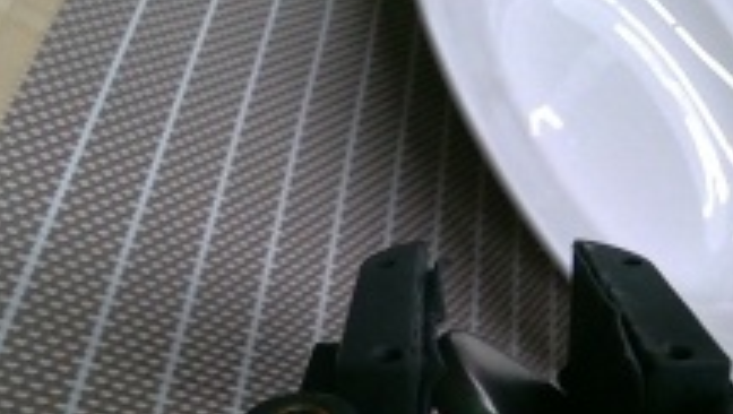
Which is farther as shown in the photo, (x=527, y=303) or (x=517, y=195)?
(x=527, y=303)

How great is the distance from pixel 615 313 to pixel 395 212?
0.095m

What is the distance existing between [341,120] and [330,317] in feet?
0.167

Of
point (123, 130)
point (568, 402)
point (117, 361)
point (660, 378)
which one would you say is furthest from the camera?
point (123, 130)

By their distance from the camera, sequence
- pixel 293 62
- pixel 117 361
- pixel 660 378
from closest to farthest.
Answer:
pixel 660 378, pixel 117 361, pixel 293 62

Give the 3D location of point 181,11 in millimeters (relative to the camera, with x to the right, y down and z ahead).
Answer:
(-39, -42, 169)

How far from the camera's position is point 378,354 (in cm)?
7.9

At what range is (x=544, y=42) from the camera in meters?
0.233

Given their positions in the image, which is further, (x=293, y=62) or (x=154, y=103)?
(x=293, y=62)

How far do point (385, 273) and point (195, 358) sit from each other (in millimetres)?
53

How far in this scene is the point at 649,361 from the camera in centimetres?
7.4

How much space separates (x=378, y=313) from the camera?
86mm

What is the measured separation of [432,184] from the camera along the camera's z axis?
0.186 meters

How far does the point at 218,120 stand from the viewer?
160 mm

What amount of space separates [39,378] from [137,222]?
33 mm

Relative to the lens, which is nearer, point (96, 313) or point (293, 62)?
point (96, 313)

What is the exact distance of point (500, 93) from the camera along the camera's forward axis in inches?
6.58

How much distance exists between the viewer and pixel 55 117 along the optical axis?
14.2 cm

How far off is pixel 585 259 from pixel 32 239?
0.298 ft

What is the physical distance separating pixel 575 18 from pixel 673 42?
48 mm

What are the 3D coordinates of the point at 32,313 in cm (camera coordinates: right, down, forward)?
(-5.3, 1.8, 12.3)

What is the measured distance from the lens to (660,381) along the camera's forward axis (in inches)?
2.85

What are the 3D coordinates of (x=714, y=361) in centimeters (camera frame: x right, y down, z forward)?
(3.6, 1.6, 7.2)
